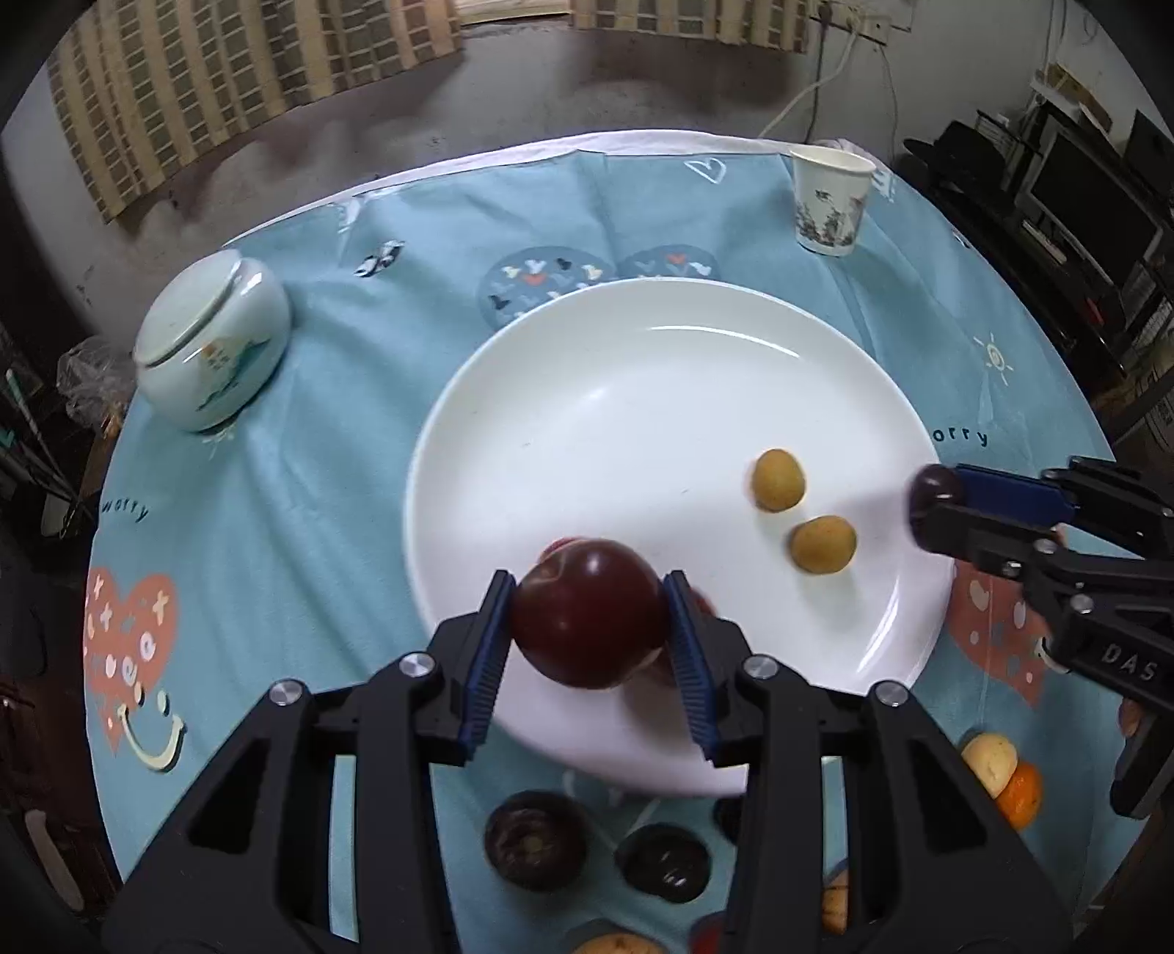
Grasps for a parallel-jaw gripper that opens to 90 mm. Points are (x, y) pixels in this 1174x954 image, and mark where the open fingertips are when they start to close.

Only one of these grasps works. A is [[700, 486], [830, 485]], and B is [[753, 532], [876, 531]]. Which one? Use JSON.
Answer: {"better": "A", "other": "slips"}

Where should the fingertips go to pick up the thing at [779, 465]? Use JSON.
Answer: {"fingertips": [[726, 489], [809, 487]]}

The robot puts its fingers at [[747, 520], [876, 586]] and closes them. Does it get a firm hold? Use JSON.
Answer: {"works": true}

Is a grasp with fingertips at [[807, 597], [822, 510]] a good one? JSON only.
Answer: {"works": true}

